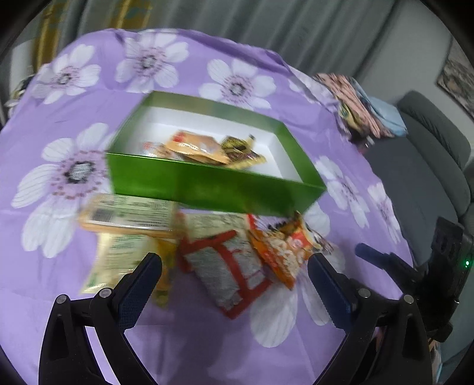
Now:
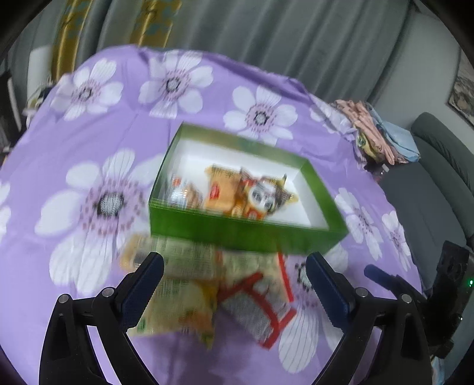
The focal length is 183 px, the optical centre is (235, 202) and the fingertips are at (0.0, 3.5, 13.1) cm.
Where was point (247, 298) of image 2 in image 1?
[212, 257]
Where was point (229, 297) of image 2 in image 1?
[191, 254]
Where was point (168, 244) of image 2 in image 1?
[129, 199]
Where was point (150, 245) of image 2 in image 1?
[111, 201]
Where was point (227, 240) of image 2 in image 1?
[192, 195]
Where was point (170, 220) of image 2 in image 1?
[132, 174]
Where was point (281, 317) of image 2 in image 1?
[254, 285]
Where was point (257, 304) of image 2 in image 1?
[221, 263]
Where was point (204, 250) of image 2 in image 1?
[165, 202]
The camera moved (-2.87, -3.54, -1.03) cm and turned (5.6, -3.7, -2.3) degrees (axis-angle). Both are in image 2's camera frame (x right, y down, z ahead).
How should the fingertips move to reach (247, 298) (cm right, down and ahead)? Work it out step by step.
Same point in image 1: (212, 257)
Lens distortion: too large to triangulate
Depth ≈ 17.6 cm
Right of the camera ≈ 1.3 cm
Down from the camera ≈ 10.3 cm
From the fingertips = (right, down, depth) - fingertips = (1.3, 10.3, 17.6) - (0.0, 3.5, 13.1) = (1.3, 6.8, 4.5) cm
Would the fingertips close on that exact spot? no
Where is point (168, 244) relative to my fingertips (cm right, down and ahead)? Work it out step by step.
Same point in image 1: (129, 199)
Lens distortion: too large to triangulate
Depth ≈ 18.7 cm
Right of the camera ≈ -7.3 cm
Down from the camera ≈ 4.6 cm
From the fingertips = (right, down, depth) - fingertips = (-7.3, 4.6, 18.7) - (0.0, 3.5, 13.1) = (-7.3, 1.1, 5.6) cm
Would the fingertips close on that exact spot? no
